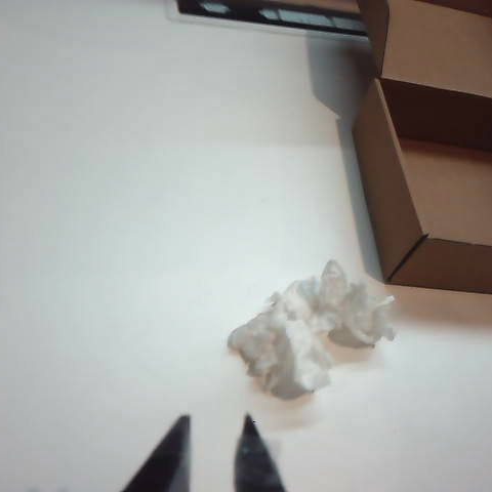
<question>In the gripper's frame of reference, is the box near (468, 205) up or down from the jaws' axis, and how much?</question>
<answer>You'd move 10.2 cm down.</answer>
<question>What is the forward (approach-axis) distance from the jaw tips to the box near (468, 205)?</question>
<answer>Roughly 34.7 cm ahead of the tips.</answer>
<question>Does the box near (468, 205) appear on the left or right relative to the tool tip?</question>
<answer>Easy: right.</answer>
